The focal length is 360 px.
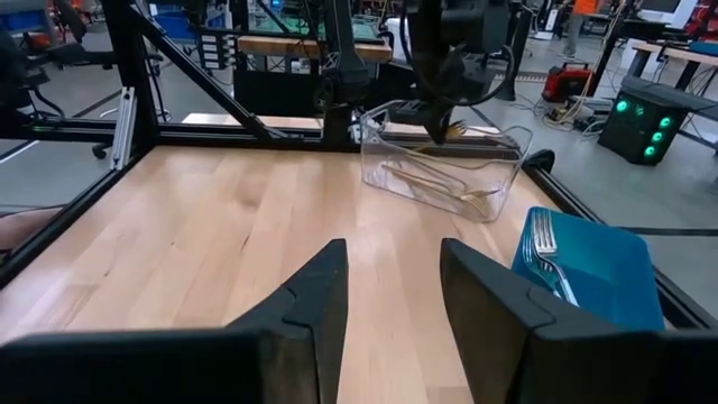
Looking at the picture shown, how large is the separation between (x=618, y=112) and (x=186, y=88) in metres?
3.725

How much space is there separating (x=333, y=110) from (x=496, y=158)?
33.8 cm

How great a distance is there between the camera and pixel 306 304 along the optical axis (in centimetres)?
6.7

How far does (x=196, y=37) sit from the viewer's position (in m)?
1.886

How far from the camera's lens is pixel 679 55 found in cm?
267.8

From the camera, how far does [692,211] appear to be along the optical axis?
2.289 meters

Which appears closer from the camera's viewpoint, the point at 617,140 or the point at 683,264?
the point at 683,264

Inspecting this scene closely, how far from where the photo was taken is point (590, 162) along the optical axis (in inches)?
112.17

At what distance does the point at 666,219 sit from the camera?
217.4cm

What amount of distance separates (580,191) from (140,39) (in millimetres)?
2596

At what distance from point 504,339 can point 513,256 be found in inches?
17.51

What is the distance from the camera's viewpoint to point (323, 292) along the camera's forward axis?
0.233 ft

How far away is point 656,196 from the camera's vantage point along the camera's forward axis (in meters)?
2.421

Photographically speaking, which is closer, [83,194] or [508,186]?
[83,194]

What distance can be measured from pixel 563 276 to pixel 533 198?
242mm

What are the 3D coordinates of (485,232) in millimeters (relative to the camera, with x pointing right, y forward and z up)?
(182, 515, -46)

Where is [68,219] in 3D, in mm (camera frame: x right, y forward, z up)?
(-374, 468, -25)

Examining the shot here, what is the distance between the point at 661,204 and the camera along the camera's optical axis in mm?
2334

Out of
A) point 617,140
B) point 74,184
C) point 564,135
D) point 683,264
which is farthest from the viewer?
point 564,135

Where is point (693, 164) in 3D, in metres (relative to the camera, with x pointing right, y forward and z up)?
(2.737, 2.929, 0.289)

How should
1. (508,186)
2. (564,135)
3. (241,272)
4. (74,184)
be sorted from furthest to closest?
(564,135), (74,184), (508,186), (241,272)

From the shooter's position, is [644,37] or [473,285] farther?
[644,37]

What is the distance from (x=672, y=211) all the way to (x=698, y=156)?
1.296 metres
